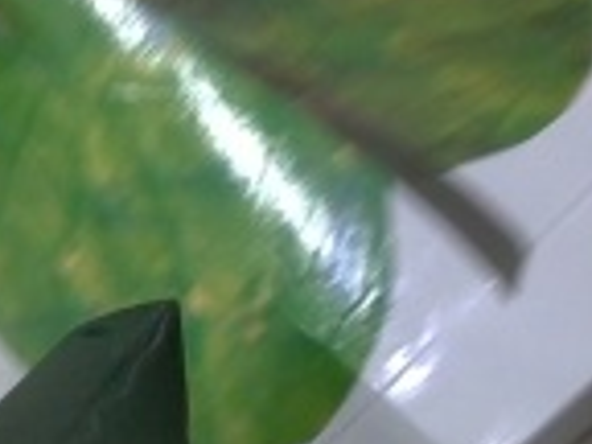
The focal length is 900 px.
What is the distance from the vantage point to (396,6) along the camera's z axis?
114 millimetres

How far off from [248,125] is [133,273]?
24 millimetres

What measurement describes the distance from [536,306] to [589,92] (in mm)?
27

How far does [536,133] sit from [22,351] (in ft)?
0.228

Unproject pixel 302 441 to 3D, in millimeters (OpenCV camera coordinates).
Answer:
(1, 27, 109)

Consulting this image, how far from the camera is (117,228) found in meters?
0.121

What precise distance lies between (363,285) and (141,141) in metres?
0.038

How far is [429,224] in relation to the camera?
0.355 feet

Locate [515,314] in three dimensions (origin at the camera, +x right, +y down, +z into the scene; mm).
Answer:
(26, 11, 102)

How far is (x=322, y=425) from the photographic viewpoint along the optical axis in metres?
0.108

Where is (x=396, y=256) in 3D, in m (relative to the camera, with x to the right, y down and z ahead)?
(0.013, 0.004, 0.109)

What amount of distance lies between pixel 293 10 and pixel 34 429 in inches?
2.84

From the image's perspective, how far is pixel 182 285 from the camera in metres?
0.118

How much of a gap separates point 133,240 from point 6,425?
52 mm

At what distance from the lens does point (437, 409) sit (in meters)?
0.103

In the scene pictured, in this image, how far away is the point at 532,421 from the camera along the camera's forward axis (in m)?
0.099

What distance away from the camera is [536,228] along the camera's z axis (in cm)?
10.4

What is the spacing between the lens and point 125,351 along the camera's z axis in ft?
0.263
